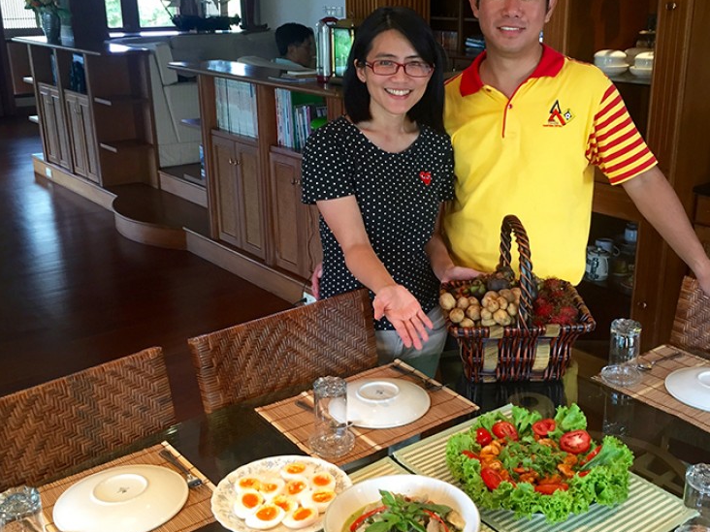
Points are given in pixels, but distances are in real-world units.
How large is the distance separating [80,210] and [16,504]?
538 cm

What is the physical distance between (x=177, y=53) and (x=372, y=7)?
1.74 m

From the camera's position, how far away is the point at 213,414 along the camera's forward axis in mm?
1586

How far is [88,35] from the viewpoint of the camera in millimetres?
6551

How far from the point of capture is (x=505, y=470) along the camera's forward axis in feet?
3.95

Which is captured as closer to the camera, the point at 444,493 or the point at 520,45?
the point at 444,493

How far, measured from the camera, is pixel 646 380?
161 centimetres

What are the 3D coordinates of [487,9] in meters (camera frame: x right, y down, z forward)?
(0.30, -0.58, 1.79)

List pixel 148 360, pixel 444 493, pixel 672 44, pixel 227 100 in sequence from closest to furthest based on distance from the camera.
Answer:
1. pixel 444 493
2. pixel 148 360
3. pixel 672 44
4. pixel 227 100

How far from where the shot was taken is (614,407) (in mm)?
1523

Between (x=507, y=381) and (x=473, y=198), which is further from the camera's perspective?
(x=473, y=198)

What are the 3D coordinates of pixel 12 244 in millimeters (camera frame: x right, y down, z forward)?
(-2236, -140, 5369)

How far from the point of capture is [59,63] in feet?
22.0

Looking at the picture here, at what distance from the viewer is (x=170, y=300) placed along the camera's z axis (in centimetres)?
439

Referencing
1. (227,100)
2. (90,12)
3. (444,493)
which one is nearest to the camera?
(444,493)

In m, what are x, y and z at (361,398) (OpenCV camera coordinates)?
(0.01, 0.25, 1.51)

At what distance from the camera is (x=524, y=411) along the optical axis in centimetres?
134

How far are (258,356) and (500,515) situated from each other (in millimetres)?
695

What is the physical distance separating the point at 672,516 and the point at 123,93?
19.9 feet

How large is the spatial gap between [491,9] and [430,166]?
377mm

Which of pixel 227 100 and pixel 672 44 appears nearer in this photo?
pixel 672 44

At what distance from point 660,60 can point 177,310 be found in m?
2.68

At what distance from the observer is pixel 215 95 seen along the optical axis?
468cm
